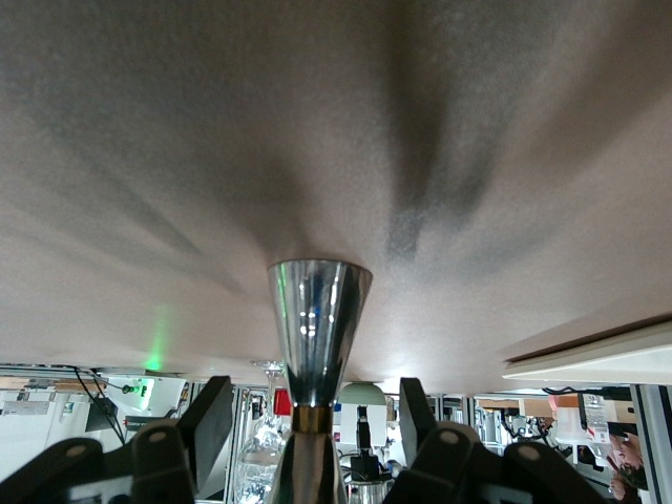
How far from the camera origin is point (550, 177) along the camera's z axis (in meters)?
0.085

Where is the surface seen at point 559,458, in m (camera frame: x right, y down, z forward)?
(0.056, 0.051, 0.103)

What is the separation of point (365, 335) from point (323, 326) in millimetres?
158

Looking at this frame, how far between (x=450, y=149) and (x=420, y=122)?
0.011 metres

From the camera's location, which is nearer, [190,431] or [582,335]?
[190,431]

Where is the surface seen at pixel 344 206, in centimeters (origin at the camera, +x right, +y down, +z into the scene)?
(0.1, -1.2, 10.1)

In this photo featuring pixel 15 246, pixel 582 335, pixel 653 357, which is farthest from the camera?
pixel 653 357

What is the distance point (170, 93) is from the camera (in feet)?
0.214

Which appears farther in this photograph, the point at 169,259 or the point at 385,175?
the point at 169,259

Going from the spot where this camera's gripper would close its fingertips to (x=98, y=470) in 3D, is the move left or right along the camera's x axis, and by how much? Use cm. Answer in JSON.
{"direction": "left", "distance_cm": 5.2}

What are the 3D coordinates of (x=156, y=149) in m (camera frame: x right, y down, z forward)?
(-0.036, -0.021, 0.080)

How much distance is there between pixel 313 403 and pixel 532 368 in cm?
27.5

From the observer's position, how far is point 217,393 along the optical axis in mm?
144

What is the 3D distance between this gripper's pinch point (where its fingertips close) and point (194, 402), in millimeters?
50

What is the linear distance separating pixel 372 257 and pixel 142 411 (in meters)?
1.130

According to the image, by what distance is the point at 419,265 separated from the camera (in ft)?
0.461

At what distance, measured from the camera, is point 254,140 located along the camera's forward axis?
0.077 meters

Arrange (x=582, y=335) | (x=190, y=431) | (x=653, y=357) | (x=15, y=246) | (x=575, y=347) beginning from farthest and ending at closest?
(x=653, y=357) > (x=575, y=347) > (x=582, y=335) > (x=15, y=246) > (x=190, y=431)

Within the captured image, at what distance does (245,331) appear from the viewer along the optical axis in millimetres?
304

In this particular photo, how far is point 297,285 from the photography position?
143 millimetres

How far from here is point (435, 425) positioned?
4.67 inches

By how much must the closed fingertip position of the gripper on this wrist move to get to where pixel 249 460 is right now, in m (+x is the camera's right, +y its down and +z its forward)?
(-0.111, 0.213, 0.383)

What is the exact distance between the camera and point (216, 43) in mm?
56

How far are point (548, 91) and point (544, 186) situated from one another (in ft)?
0.102

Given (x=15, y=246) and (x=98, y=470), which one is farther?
(x=15, y=246)

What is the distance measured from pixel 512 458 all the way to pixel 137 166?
4.45 inches

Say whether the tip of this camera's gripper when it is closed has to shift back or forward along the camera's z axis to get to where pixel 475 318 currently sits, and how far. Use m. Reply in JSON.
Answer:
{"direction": "forward", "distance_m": 0.057}
